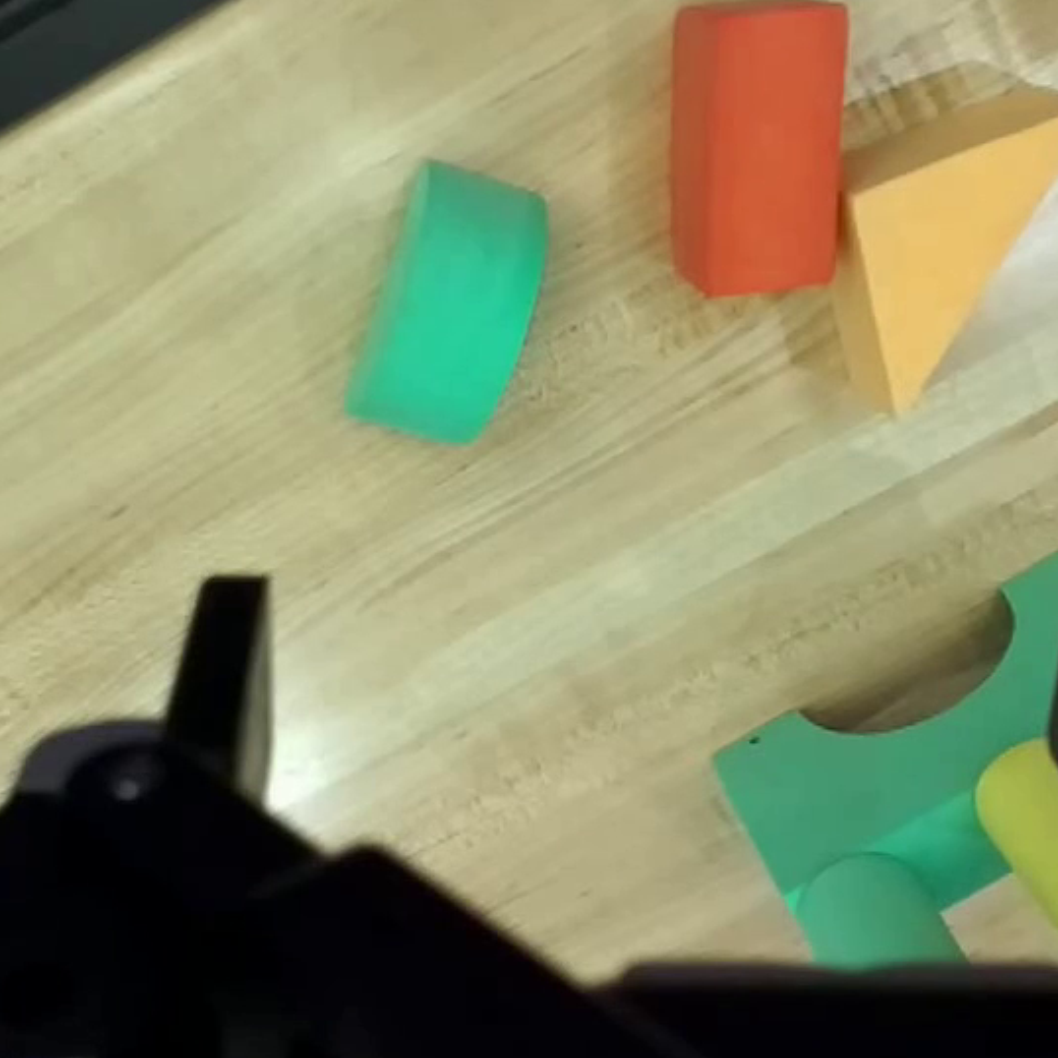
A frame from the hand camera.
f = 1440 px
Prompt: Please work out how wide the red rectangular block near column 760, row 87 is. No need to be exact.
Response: 45 mm

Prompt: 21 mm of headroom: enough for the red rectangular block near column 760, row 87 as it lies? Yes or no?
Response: No

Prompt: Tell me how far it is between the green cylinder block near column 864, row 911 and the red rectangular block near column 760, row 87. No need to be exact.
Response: 234 mm

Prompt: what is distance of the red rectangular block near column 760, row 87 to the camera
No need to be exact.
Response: 379 mm

